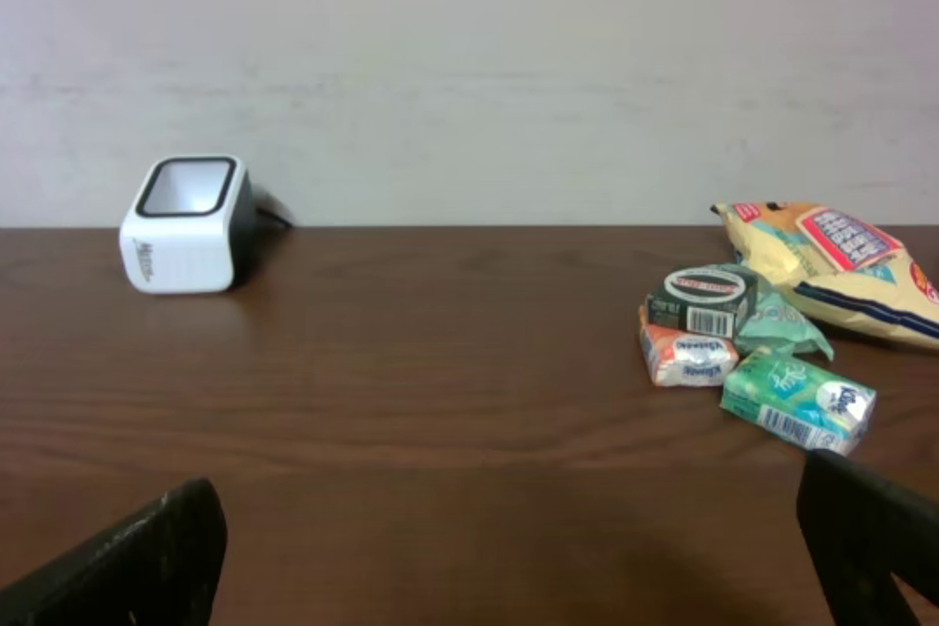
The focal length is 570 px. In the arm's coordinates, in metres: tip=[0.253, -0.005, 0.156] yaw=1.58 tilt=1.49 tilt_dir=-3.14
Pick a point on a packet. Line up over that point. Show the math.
Packet: pixel (804, 402)
Spot straight below the gripper: below the picture
Gap right in the picture ≈ 0.182 m
Gap up in the picture ≈ 0.194 m
Picture right, in the arm's axes = (cos(yaw), sin(yaw)) = (cos(1.58), sin(1.58)) = (-0.009, 1.000)
Picture up, in the arm's axes = (-sin(yaw), cos(yaw)) = (-1.000, -0.009)
Move = gap right × picture right + gap up × picture up = 0.182 × (-0.009, 1.000) + 0.194 × (-1.000, -0.009) = (-0.196, 0.180) m
New position = tip + move = (0.253, -0.005) + (-0.196, 0.180) = (0.057, 0.175) m
Length of the move = √((-0.196)² + 0.180²) = 0.266 m
Lined up before moving (within 0.02 m)? 0.266 ≥ 0.02, so no
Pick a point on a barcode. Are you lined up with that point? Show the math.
Barcode: pixel (712, 322)
Spot straight below the gripper: below the picture
Gap right in the picture ≈ 0.149 m
Gap up in the picture ≈ 0.267 m
Picture right, in the arm's axes = (cos(yaw), sin(yaw)) = (cos(1.58), sin(1.58)) = (-0.009, 1.000)
Picture up, in the arm's axes = (-sin(yaw), cos(yaw)) = (-1.000, -0.009)
Move = gap right × picture right + gap up × picture up = 0.149 × (-0.009, 1.000) + 0.267 × (-1.000, -0.009) = (-0.268, 0.147) m
New position = tip + move = (0.253, -0.005) + (-0.268, 0.147) = (-0.015, 0.142) m
Length of the move = √((-0.268)² + 0.147²) = 0.306 m
Lined up (within 0.02 m)? 0.306 ≥ 0.02, so no
